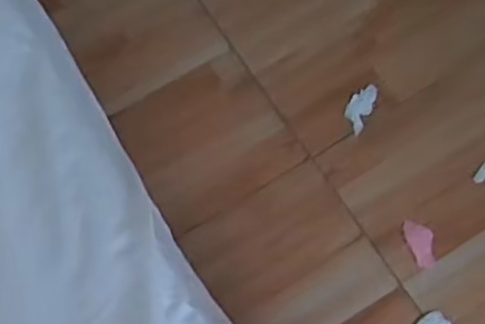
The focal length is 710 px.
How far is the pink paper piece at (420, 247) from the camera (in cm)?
106.7
